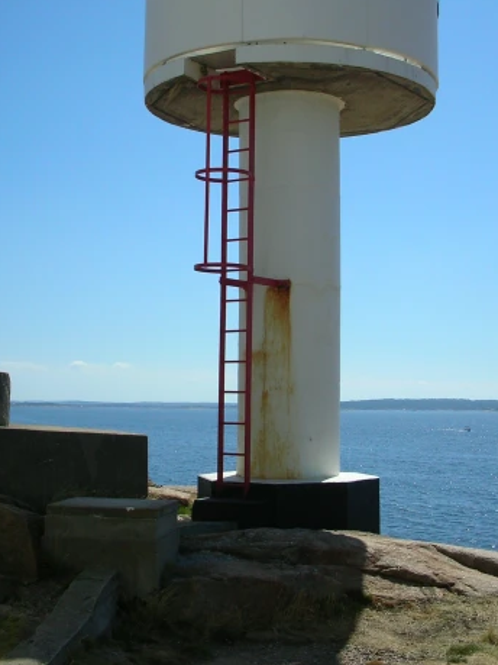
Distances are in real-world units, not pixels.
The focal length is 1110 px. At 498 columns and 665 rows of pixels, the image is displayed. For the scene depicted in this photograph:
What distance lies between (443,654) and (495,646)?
1.48 feet

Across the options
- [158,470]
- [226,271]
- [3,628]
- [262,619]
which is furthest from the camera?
[158,470]

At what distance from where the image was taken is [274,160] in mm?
13512

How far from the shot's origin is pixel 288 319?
13.4m

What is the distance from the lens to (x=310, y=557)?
37.1 feet

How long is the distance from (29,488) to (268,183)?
16.2ft

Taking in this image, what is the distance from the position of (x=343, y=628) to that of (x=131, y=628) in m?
1.99

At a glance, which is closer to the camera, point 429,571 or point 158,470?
point 429,571

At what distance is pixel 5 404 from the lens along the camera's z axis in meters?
12.0

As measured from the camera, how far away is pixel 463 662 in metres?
8.99

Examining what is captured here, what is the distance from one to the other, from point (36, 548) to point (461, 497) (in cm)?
3773

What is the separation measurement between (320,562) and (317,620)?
101 centimetres

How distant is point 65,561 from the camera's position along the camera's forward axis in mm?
9834

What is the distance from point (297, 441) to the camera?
43.8 ft

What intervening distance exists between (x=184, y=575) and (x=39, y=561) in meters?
1.37

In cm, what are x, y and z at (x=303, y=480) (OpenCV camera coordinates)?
(64, 175, 1322)

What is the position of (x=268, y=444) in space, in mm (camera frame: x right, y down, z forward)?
(233, 1338, 13390)

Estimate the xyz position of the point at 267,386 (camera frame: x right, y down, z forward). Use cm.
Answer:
(22, 64, 1342)

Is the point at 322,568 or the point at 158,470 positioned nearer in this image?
the point at 322,568

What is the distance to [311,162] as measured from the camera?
13570 mm

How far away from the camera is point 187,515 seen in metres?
14.1

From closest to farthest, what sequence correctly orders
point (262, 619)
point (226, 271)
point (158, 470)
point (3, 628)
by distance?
point (3, 628) < point (262, 619) < point (226, 271) < point (158, 470)

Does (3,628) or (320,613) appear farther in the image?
(320,613)
